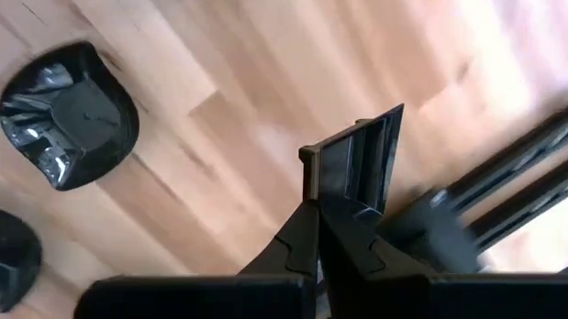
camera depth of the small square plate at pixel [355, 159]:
13 centimeters.
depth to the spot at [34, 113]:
21 centimeters.
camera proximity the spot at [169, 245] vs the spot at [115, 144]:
The spot at [115, 144].
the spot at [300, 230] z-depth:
8 centimeters.
